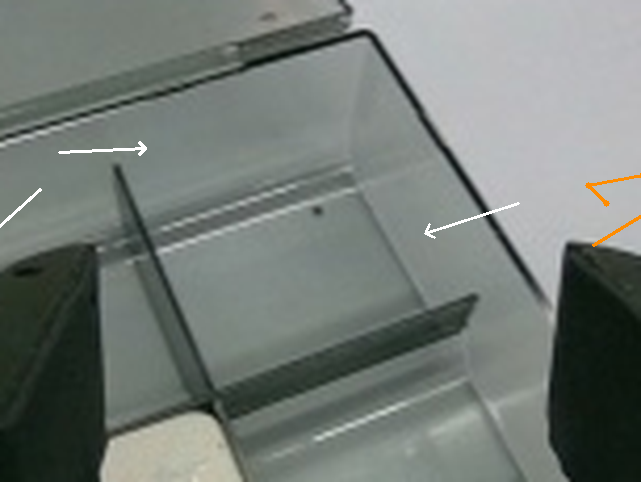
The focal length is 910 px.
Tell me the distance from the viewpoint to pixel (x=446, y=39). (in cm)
27.1 centimetres or so.

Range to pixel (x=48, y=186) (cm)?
19.8 centimetres from the camera.

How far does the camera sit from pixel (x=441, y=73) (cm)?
The depth is 26.4 centimetres.

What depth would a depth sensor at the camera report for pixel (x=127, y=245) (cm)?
21.5 centimetres from the camera.

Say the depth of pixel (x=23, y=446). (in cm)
Roughly 7.0 centimetres.

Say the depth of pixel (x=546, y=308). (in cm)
Approximately 17.2 centimetres.

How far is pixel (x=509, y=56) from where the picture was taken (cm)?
Estimated at 27.1 centimetres.

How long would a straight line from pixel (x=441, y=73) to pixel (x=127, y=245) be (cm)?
10.6 centimetres or so.

